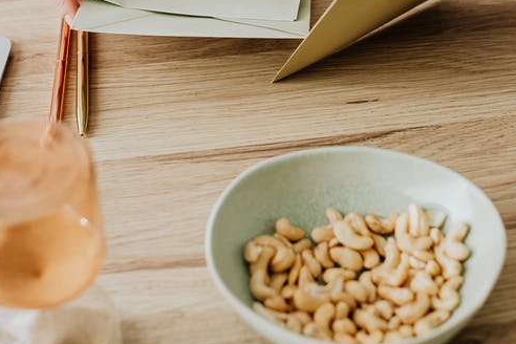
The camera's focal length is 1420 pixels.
Question: Counting whichever dimension is longest, which is bigger, the pile of cashews or the light green envelope at (188, 23)?
Answer: The light green envelope.

Question: Judging from the image, how far is the pile of cashews at (359, 276) from the mint green bowl at (360, 195), in inches? A rough figure will do.
Answer: About 2 in.

